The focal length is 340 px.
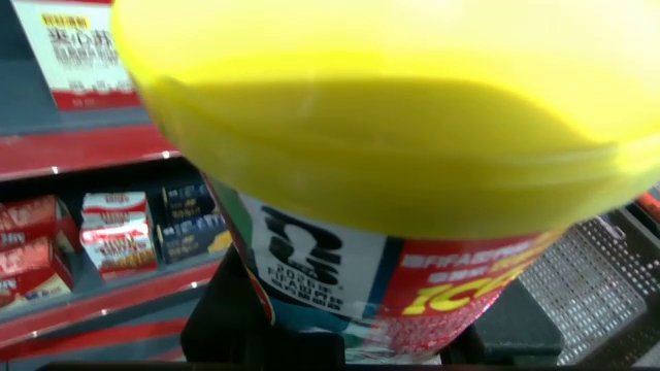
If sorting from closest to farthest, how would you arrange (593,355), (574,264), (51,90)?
(51,90)
(593,355)
(574,264)

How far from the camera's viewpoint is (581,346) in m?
0.52

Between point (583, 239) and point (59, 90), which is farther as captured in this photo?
point (583, 239)

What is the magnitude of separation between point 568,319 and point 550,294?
4.4cm

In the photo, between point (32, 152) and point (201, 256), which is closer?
point (32, 152)

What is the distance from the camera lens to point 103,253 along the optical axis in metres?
0.59

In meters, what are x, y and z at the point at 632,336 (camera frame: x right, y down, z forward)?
(0.471, 0.235, 0.520)

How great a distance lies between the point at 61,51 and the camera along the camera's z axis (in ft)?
1.06

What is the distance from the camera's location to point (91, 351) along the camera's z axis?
2.903 ft

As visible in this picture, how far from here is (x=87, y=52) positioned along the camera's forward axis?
332mm

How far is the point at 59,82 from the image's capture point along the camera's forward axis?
34.5 centimetres

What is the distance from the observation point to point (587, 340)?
530mm

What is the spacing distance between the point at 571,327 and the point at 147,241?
72.9 centimetres

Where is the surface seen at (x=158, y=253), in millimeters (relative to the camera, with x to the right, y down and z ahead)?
(-331, 135, 666)

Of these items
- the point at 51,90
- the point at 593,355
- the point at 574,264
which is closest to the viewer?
the point at 51,90

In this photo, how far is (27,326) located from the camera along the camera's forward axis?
0.60 meters

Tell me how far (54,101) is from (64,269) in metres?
0.37

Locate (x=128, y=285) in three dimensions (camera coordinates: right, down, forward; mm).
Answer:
(-387, 199, 660)

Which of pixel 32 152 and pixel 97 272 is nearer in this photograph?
pixel 32 152

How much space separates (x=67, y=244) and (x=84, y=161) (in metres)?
0.37

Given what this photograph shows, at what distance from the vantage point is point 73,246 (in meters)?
0.65

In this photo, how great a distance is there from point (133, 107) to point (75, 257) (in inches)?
17.14

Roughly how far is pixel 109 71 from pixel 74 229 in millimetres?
426
